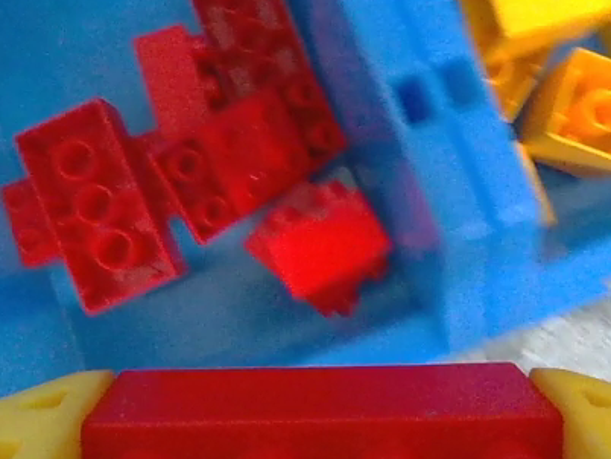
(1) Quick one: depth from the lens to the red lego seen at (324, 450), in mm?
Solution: The red lego seen at (324, 450) sits 86 mm from the camera.
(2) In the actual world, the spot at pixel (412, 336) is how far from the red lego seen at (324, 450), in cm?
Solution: The straight-line distance between the spot at pixel (412, 336) and the red lego seen at (324, 450) is 9.7 cm.
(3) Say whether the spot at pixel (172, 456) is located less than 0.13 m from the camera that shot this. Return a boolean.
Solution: true
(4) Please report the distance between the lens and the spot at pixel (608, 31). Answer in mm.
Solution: The camera is separated from the spot at pixel (608, 31) by 223 mm.
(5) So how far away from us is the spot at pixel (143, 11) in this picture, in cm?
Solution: From the lens, the spot at pixel (143, 11) is about 23.9 cm away.
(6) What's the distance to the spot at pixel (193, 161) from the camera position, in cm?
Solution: The spot at pixel (193, 161) appears at a camera distance of 18.6 cm.
